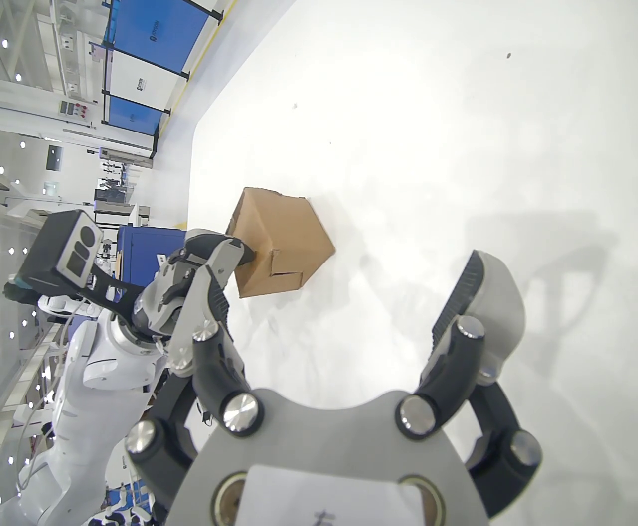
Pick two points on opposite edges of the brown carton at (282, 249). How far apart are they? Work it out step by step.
True span ≈ 11.4 cm
Opposite edges: (269, 190), (291, 290)
Apparent span = √((291 − 269)² + (290 − 190)²) = 102 px
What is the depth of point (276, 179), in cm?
35.0
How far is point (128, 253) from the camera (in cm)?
102.0
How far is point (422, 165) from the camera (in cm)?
19.6
